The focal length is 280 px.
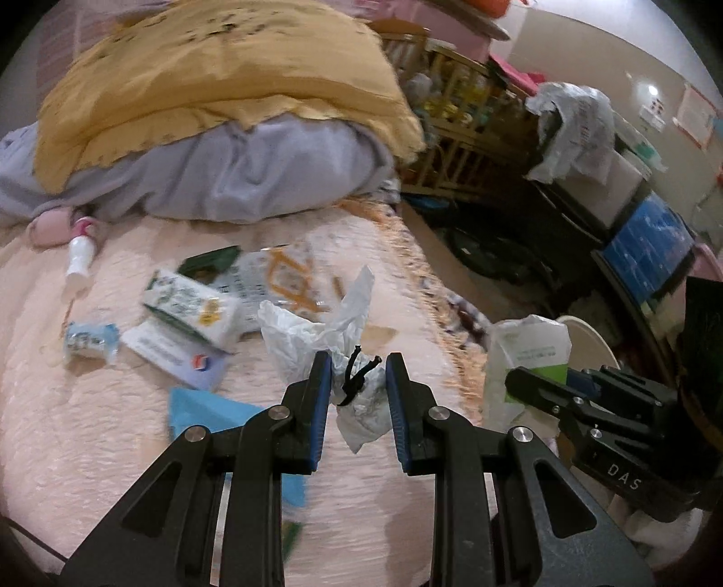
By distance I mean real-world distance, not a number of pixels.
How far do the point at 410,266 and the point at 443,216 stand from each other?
994mm

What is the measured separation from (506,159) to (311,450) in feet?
4.67

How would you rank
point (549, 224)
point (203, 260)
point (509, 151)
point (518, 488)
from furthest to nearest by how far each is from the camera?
point (549, 224)
point (509, 151)
point (203, 260)
point (518, 488)

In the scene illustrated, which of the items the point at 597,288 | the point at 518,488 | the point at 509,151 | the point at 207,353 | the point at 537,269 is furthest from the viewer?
the point at 537,269

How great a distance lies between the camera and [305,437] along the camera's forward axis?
7.1cm

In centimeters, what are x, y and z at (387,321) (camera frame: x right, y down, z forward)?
(3.3, 2.9, 30.2)

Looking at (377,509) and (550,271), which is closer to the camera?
(377,509)

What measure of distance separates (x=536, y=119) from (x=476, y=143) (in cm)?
40.0

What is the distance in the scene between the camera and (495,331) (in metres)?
0.16

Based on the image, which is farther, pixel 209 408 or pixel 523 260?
pixel 523 260

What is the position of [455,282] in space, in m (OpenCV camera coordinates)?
(0.140, -0.018, 0.383)

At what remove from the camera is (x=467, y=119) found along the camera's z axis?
2.832ft

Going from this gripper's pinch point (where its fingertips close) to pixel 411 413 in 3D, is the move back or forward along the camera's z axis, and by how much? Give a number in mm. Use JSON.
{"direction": "back", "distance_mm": 50}

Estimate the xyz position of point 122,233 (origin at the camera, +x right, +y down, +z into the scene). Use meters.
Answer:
(-0.349, -0.091, 0.296)

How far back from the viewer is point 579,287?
89.4 centimetres

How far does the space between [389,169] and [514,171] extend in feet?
3.75

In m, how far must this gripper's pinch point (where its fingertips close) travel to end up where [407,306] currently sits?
0.20

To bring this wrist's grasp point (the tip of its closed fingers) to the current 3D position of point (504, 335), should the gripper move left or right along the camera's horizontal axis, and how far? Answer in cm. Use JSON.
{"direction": "right", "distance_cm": 9.1}

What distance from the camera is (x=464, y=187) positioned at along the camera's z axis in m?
1.17

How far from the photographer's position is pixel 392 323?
11.84 inches

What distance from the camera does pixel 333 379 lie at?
11.8 centimetres

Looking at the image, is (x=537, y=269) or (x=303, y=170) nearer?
(x=303, y=170)

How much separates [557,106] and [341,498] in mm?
1206

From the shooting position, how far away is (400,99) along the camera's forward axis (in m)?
0.35

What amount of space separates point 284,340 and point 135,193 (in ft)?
1.17

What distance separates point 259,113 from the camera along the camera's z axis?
0.27 meters

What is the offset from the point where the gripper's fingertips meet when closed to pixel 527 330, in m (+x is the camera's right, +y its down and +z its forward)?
(0.105, -0.013, 0.017)
